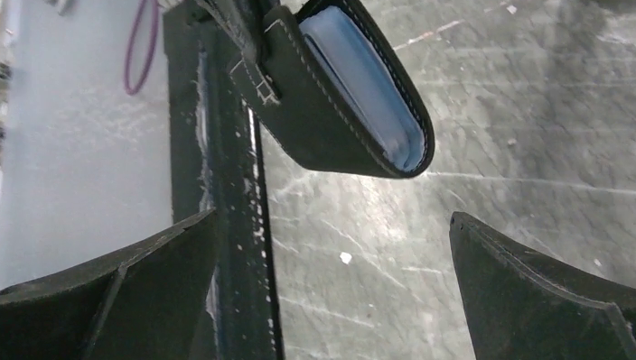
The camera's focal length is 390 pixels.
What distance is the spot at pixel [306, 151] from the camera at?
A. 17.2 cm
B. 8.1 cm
A.
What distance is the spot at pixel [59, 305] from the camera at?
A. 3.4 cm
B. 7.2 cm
B.
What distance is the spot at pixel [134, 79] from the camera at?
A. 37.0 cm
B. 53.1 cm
B.
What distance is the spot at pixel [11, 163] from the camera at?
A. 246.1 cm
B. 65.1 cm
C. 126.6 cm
B.
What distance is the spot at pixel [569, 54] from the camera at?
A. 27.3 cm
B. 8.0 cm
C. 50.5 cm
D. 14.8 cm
A.
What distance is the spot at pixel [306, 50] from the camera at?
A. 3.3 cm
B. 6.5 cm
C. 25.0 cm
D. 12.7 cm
D.
